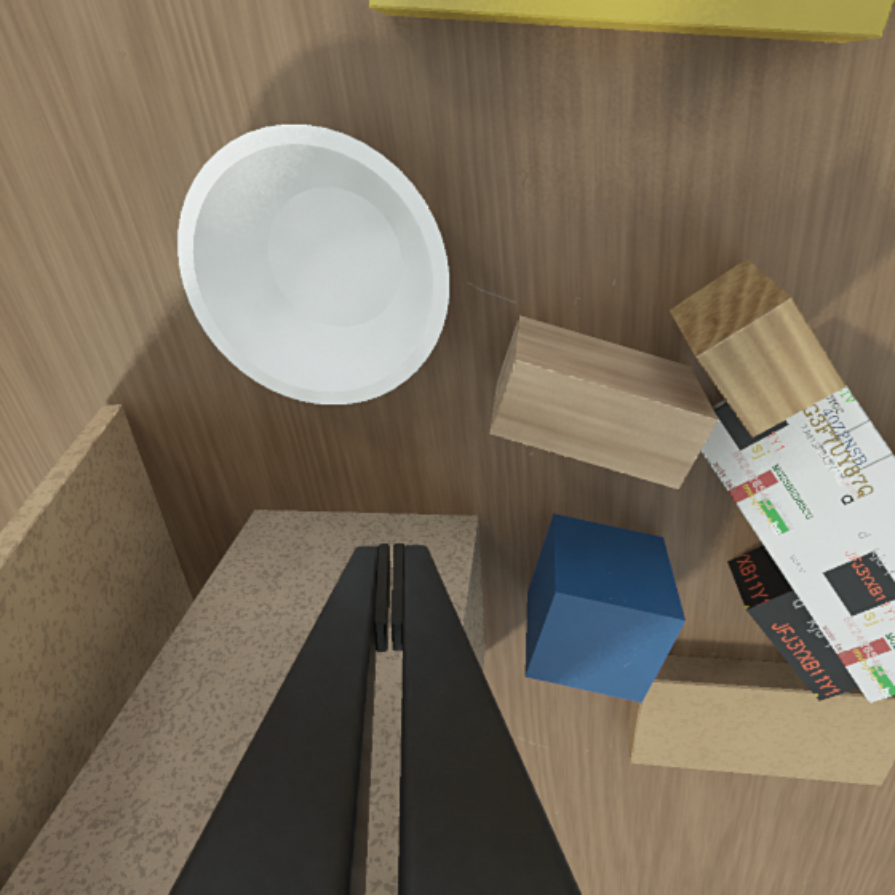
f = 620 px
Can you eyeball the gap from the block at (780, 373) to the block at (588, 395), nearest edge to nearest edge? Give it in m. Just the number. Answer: 0.004
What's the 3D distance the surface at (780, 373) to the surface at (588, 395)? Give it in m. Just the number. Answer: 0.048
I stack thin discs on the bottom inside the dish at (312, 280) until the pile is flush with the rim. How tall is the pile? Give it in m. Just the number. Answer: 0.022
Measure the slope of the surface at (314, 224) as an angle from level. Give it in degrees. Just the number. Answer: 0
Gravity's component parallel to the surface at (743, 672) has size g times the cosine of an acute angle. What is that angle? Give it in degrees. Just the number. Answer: 0
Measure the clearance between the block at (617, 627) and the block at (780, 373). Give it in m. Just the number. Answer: 0.066
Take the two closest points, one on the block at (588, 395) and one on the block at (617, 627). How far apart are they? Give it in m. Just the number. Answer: 0.044
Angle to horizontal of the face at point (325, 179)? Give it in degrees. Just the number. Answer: 48
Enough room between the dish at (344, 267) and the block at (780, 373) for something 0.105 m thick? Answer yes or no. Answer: no
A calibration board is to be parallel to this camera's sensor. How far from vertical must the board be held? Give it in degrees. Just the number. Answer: 59
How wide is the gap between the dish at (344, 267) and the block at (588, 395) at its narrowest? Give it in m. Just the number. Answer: 0.022
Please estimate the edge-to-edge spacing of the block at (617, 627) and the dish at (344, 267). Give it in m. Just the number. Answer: 0.081
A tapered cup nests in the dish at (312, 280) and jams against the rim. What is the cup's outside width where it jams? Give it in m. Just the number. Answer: 0.070
